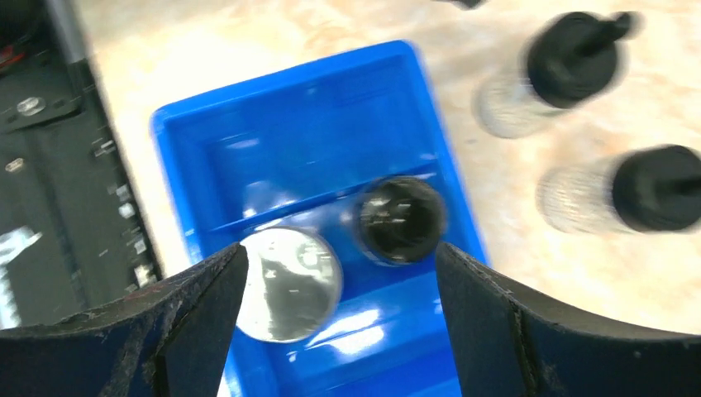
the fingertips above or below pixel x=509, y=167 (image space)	Below.
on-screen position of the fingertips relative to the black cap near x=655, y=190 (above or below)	Below.
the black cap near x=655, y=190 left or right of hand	Right.
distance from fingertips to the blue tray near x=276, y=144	20.7 cm.
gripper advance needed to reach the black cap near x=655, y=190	7.9 cm.
